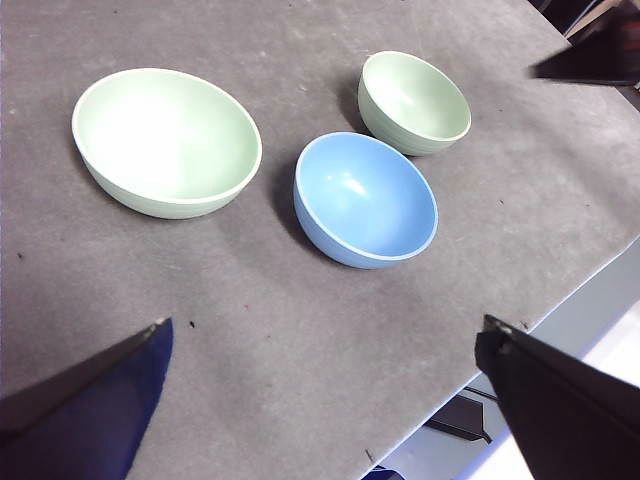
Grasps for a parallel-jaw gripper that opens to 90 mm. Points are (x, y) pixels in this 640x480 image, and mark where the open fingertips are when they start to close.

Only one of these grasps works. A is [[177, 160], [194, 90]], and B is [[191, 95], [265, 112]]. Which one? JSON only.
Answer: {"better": "A", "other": "finger_hits_object"}

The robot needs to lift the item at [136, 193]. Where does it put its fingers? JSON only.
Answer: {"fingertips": [[177, 159], [269, 185]]}

